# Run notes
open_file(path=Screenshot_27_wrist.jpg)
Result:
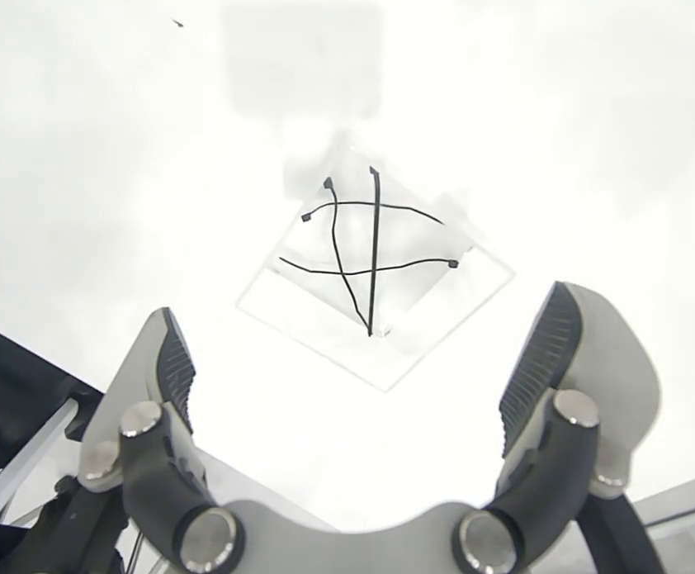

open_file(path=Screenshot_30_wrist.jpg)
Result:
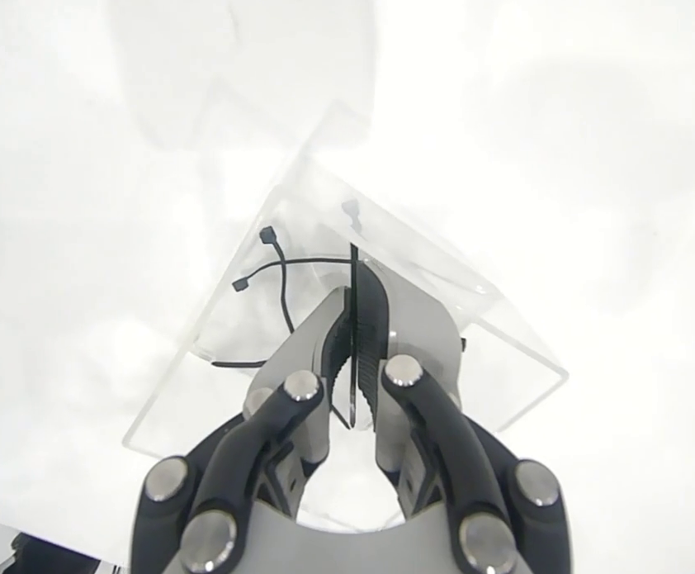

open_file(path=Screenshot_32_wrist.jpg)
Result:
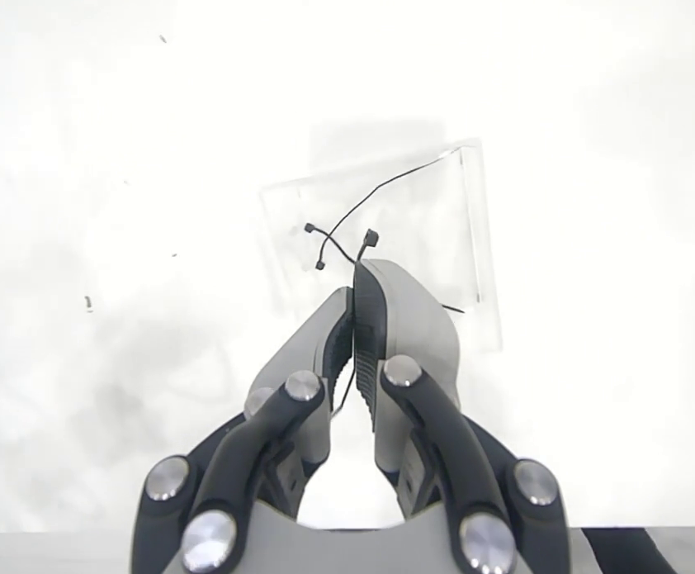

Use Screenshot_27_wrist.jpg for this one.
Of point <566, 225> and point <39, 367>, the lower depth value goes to point <566, 225>.
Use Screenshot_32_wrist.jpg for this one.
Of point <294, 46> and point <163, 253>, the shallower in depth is point <294, 46>.
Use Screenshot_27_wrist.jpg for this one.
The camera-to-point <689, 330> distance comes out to 21.1 cm.
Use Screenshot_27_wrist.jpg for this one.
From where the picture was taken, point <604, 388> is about 8.0 cm away.
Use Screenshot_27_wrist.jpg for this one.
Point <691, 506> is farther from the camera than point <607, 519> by 129.7 cm.
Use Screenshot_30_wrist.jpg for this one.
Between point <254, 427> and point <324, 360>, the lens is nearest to point <254, 427>.
